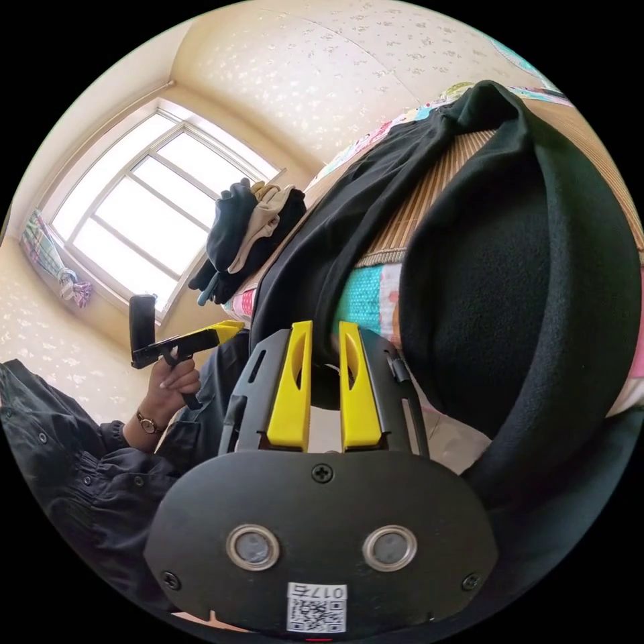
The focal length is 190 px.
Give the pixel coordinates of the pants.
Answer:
[530,268]

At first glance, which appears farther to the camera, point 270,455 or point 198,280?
point 198,280

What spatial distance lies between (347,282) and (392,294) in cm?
5.3

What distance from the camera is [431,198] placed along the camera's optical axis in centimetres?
15.0

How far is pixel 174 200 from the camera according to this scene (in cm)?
127.8

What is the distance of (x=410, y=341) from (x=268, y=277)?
28.3 cm

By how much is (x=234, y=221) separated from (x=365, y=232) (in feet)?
1.61

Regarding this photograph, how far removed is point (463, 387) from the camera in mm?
108

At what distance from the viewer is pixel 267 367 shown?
0.09m

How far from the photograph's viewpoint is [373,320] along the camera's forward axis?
6.30 inches

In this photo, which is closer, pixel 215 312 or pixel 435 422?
pixel 435 422

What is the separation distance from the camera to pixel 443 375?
11.7cm

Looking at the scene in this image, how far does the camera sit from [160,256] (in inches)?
51.65

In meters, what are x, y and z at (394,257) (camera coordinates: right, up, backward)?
(0.058, 0.059, -0.141)

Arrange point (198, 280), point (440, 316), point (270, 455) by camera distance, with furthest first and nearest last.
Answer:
point (198, 280)
point (440, 316)
point (270, 455)

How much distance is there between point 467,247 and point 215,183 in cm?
242.2

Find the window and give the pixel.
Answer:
(127, 227)

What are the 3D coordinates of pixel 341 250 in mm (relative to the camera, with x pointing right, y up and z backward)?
(19, 86, -194)

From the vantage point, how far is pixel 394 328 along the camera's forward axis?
146 millimetres
